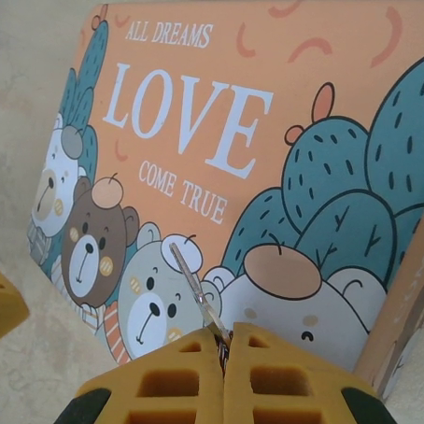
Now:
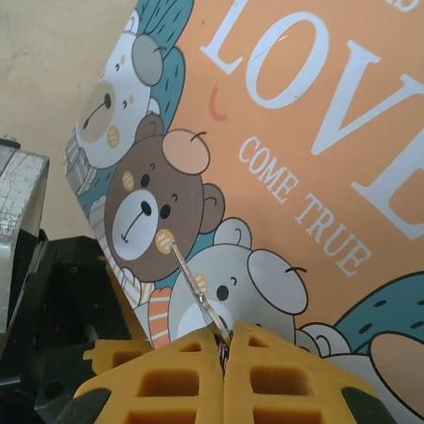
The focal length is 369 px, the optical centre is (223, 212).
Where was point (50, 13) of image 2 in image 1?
[43, 38]
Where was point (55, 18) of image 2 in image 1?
[46, 42]
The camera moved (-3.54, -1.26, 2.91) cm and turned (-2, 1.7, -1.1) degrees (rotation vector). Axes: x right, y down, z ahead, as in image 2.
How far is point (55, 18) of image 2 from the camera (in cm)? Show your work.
Match in image 1: (46, 42)
Lens distortion: small
Without the rotation = (46, 42) rotated by (2, -1.7, 1.1) degrees = (33, 20)
Parallax in x = 33 - 55 = -22 px
Pixels from centre = 33 - 223 = -190 px
Depth = (focal length · move right - pixels from centre · move ahead) / parallax = (369 · (-3.54) - (-190) · 2.91) / (-22) = (-1306.26 - (-552.9)) / (-22) = -753.36 / (-22) = 34.2 cm
